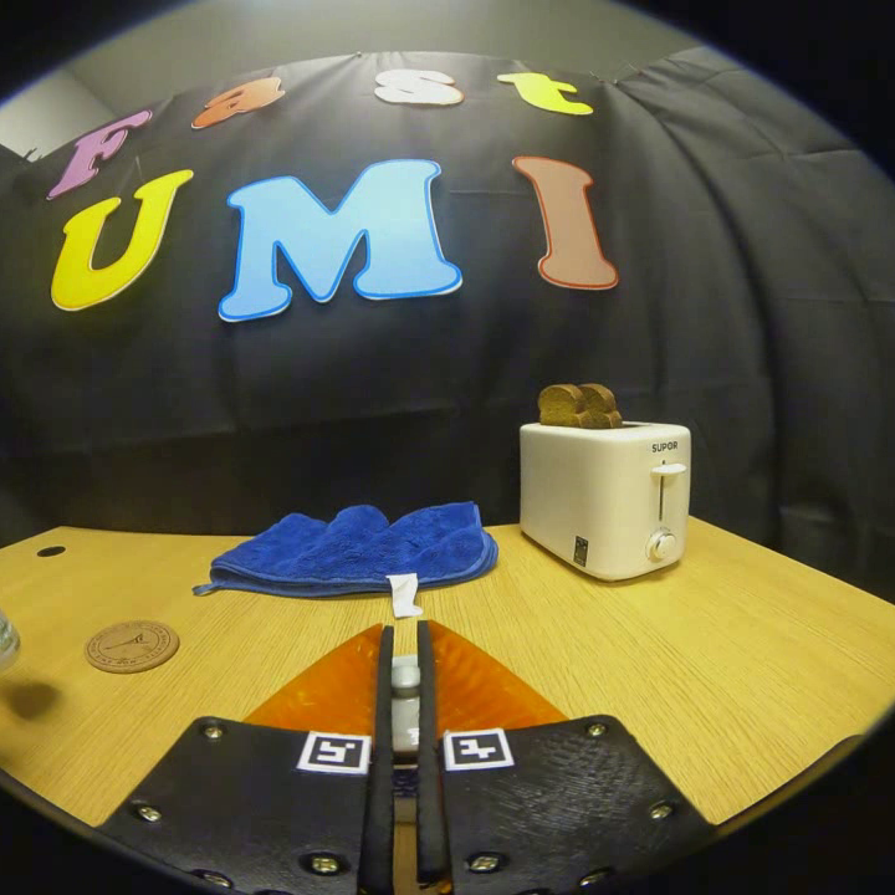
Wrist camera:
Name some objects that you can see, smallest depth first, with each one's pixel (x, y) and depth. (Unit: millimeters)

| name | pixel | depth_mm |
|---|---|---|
| round wooden coaster | [137, 645] | 247 |
| white toaster | [612, 504] | 327 |
| blue towel | [353, 552] | 390 |
| blue letter M | [388, 205] | 537 |

